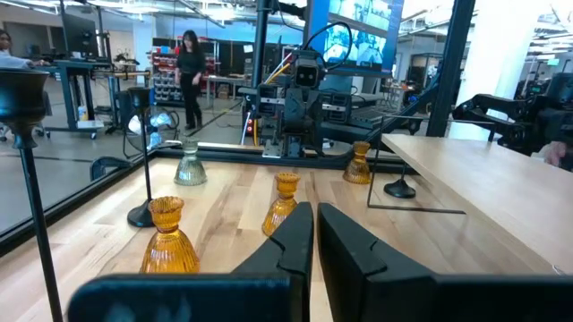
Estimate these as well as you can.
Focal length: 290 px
The black stemmed holder at [22, 97], relative to the gripper: left side or right side?
[A] right [B] left
=> B
In this camera frame, is the black stemmed holder at [22, 97] above or below where the gripper is pointing, i.e. should it move up or down?
[A] up [B] down
=> A
I need the approach-axis distance from the fingertips to the black stemmed holder at [22, 97].
[A] 19.3 centimeters [B] 12.6 centimeters [C] 5.4 centimeters [D] 8.3 centimeters
=> D
